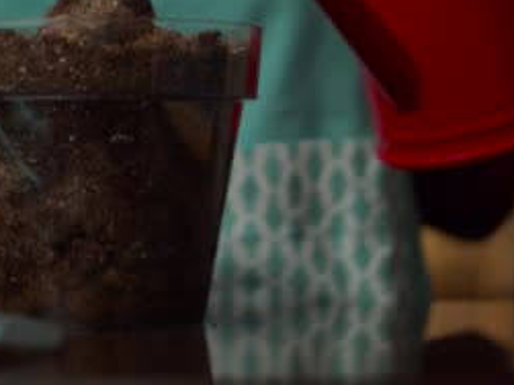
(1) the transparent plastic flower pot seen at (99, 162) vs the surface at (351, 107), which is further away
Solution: The surface at (351, 107) lies farther out.
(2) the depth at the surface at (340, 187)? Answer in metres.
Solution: It's roughly 1.611m from the lens.
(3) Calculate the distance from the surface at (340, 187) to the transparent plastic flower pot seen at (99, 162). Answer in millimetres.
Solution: I'd say 531mm.
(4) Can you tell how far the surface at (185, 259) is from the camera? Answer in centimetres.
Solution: Somewhere near 112.7cm.
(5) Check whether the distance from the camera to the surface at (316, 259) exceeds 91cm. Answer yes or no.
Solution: yes
